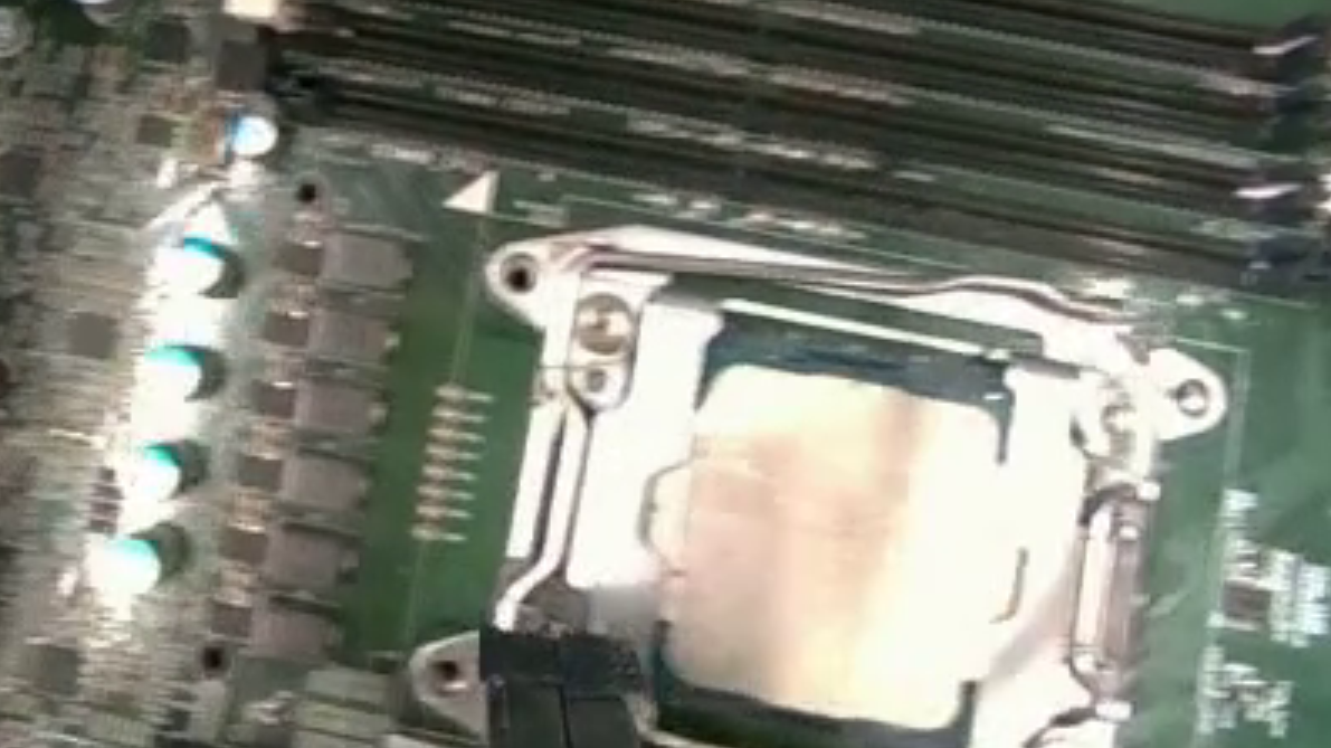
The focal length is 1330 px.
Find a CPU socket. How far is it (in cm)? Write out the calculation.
Pixel: (849, 491)
Edge pixels: (521, 488), (1141, 576)
Apparent span = √((1141 - 521)² + (576 - 488)²) = 626 px
True span ≈ 8.4 cm
Distance from the camera = focal length × true span / apparent span = 1330 × 8.4 / 626 = 17.8 cm
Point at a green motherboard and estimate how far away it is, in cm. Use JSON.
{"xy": [236, 484], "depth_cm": 18.9}
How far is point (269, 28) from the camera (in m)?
0.184
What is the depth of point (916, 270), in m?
0.187
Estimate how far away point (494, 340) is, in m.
0.190
